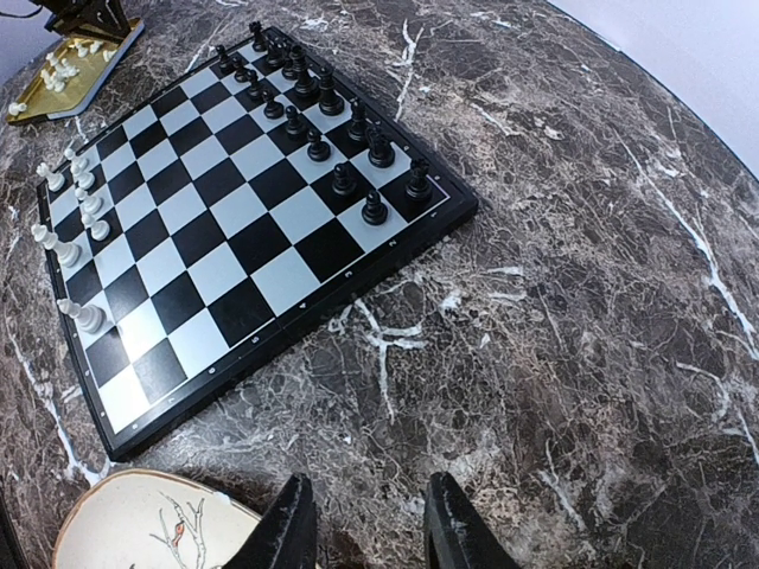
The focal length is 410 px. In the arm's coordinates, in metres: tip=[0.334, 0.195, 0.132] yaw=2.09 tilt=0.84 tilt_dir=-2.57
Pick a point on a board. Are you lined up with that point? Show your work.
Board: pixel (233, 249)
Spot straight below the gripper: (384, 468)
Gap right in the picture ≈ -0.092 m
Gap up in the picture ≈ 0.127 m
Picture right, in the arm's axes = (cos(yaw), sin(yaw)) = (cos(2.09), sin(2.09)) = (-0.496, 0.868)
Picture up, in the arm's axes = (-sin(yaw), cos(yaw)) = (-0.868, -0.496)
Move = gap right * picture right + gap up * picture up = -0.092 * (-0.496, 0.868) + 0.127 * (-0.868, -0.496) = (-0.065, -0.143) m
New position = tip + move = (0.334, 0.195) + (-0.065, -0.143) = (0.269, 0.052) m
Distance to move = sqrt((-0.065)^2 + (-0.143)^2) = 0.157 m
Lined up (within 0.02 m)? 0.157 >= 0.02, so no
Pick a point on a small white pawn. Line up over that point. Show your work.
Small white pawn: pixel (90, 317)
Spot straight below the gripper: (384, 468)
Gap right in the picture ≈ -0.193 m
Gap up in the picture ≈ 0.080 m
Picture right, in the arm's axes = (cos(yaw), sin(yaw)) = (cos(2.09), sin(2.09)) = (-0.496, 0.868)
Picture up, in the arm's axes = (-sin(yaw), cos(yaw)) = (-0.868, -0.496)
Move = gap right * picture right + gap up * picture up = -0.193 * (-0.496, 0.868) + 0.080 * (-0.868, -0.496) = (0.026, -0.207) m
New position = tip + move = (0.334, 0.195) + (0.026, -0.207) = (0.360, -0.012) m
Distance to move = sqrt(0.026^2 + (-0.207)^2) = 0.209 m
Lined up already (within 0.02 m)? 0.209 >= 0.02, so no
